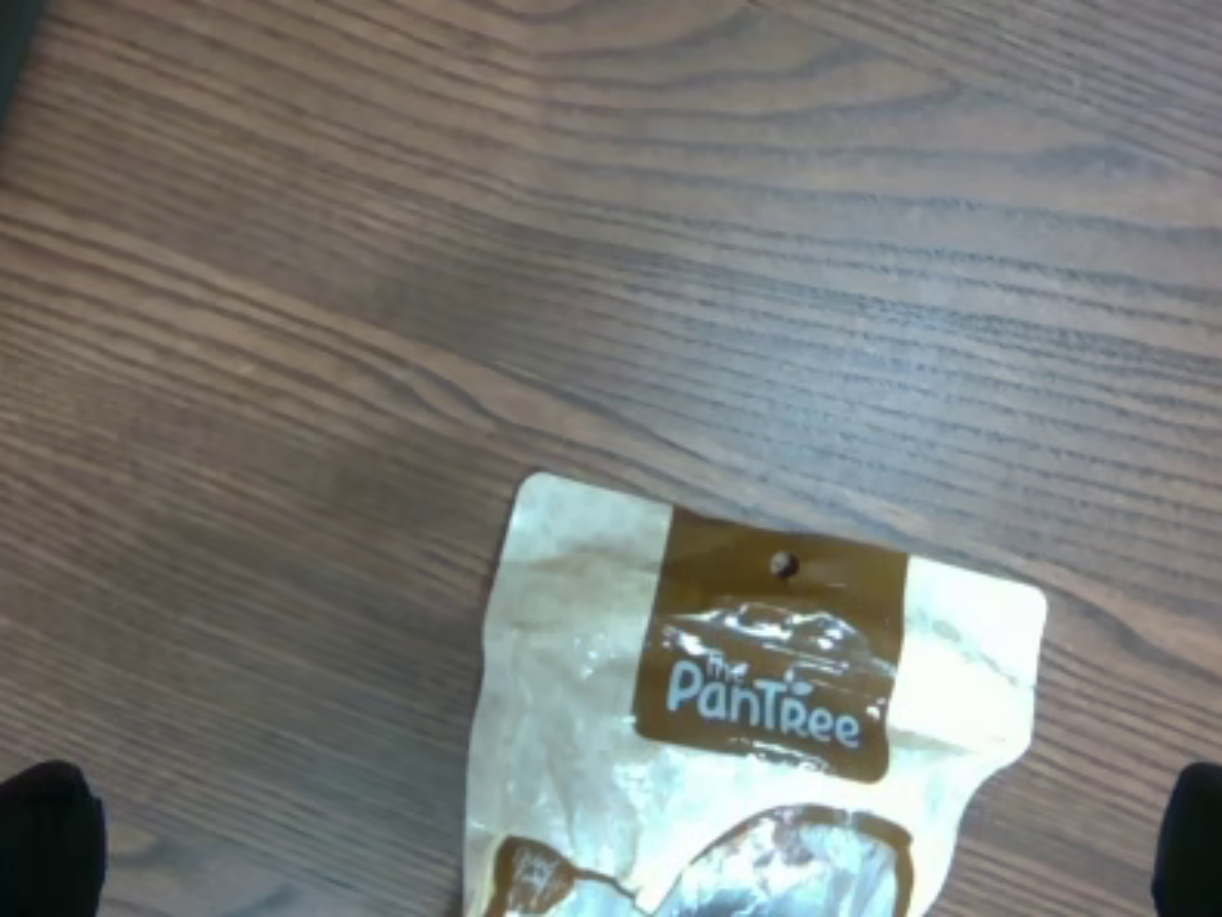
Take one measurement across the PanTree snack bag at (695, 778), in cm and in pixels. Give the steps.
True size ≈ 13.8 cm
Endpoints: (473, 745), (958, 818)
Size in the image = √((958 − 473)² + (818 − 745)²) = 490 px
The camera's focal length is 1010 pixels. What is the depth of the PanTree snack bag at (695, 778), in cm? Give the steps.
Depth = focal length × true size ÷ size in the image = 1010 × 13.8 ÷ 490 = 28.4 cm
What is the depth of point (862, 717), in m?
0.27
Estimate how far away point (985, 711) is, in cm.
27.7
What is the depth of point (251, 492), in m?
0.29
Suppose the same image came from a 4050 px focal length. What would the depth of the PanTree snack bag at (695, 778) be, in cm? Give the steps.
Depth = focal length × true size ÷ size in the image = 4050 × 13.8 ÷ 490 = 114.1 cm
